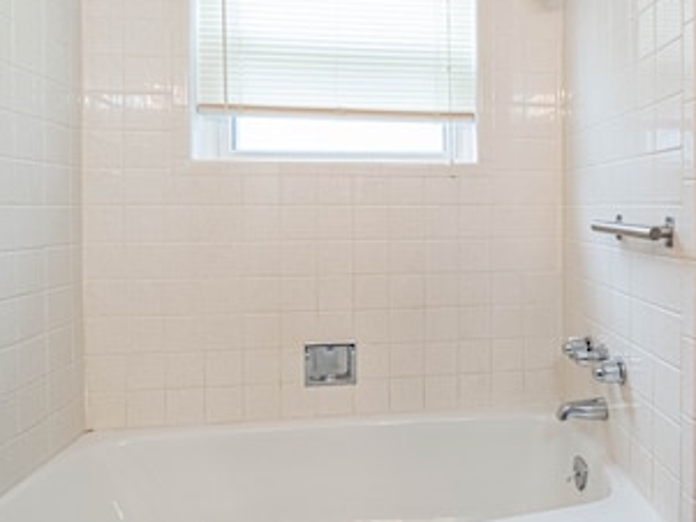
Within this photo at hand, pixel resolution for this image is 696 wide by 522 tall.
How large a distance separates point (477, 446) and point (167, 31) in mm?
1567

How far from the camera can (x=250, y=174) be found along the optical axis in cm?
179

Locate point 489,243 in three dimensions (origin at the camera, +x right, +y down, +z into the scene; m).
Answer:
(0.47, -0.06, 1.76)

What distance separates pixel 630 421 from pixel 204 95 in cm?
149

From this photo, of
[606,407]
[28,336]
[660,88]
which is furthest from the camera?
[28,336]

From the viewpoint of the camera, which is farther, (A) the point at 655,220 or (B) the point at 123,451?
(B) the point at 123,451

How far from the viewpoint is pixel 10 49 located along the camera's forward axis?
148 centimetres

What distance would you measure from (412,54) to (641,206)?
925 mm

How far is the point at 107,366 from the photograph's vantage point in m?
1.89

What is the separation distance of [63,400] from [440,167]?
48.2 inches

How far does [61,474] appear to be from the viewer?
170cm

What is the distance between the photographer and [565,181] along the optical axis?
66.9 inches

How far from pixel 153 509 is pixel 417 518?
0.74 m

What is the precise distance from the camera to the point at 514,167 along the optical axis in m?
1.73

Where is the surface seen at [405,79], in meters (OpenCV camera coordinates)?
(0.20, -0.59, 1.75)

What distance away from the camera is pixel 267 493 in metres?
1.83

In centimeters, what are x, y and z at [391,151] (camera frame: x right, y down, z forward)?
(16, -37, 182)

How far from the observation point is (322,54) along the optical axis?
1.75 metres

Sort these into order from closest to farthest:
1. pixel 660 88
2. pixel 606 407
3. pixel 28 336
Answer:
pixel 660 88
pixel 606 407
pixel 28 336

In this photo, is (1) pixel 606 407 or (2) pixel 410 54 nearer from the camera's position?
(1) pixel 606 407

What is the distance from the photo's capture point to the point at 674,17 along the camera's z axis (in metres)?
0.95

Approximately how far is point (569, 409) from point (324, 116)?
1120 mm

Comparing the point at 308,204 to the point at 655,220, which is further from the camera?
the point at 308,204
